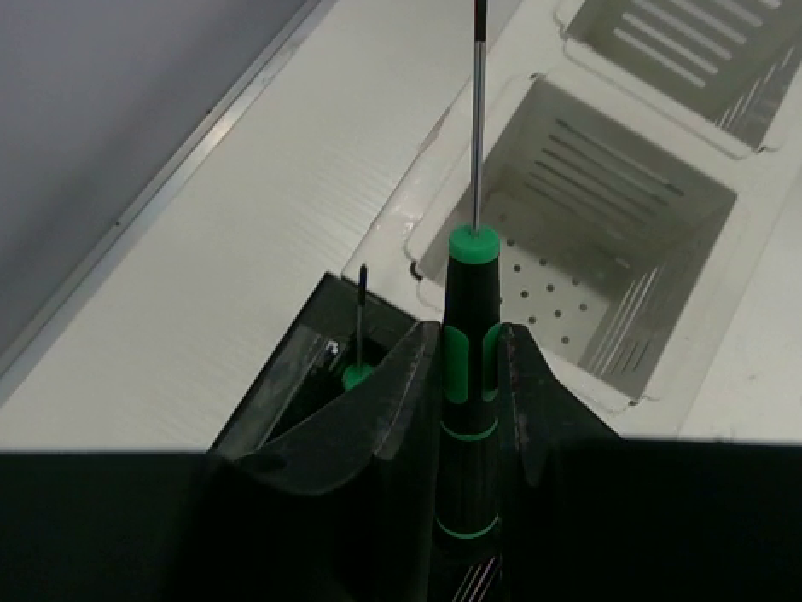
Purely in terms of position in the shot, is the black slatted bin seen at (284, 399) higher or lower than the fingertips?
Lower.
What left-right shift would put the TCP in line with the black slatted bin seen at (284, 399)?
Left: 1.9 in.
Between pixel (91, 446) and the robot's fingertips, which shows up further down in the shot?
Pixel (91, 446).
